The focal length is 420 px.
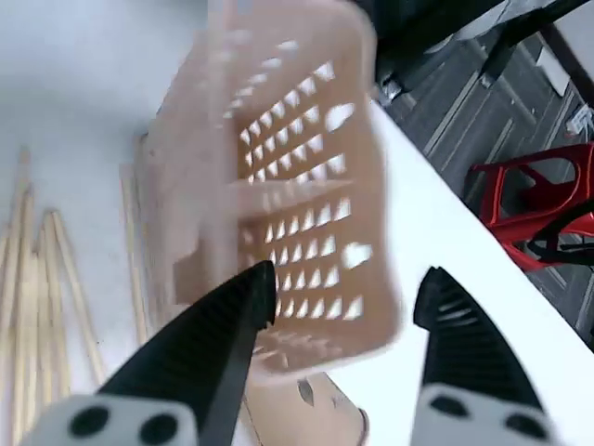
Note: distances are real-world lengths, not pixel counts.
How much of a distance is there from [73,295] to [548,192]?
136.3 centimetres

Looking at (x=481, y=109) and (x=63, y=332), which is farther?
(x=481, y=109)

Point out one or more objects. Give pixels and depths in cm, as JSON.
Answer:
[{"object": "dark floor", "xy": [455, 129], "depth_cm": 135.3}]

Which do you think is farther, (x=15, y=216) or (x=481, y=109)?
(x=481, y=109)

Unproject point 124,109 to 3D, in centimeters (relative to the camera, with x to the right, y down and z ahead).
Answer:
(-12.4, -7.8, 28.7)

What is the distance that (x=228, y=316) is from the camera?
108 mm

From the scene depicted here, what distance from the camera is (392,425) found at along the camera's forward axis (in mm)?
337

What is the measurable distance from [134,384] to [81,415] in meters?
0.012

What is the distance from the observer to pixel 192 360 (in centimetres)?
9.1

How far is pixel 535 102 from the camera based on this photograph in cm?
154.9

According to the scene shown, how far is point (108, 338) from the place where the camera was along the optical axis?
25.6 cm

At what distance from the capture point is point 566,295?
144.9cm

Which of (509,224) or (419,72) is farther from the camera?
(509,224)

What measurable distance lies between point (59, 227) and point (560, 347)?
1.549 ft

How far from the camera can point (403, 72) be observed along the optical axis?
21.89 inches

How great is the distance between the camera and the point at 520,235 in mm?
1191

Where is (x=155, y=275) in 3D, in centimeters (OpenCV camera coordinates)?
(-9.8, 3.4, 27.3)

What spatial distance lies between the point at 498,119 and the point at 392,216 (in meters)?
1.282
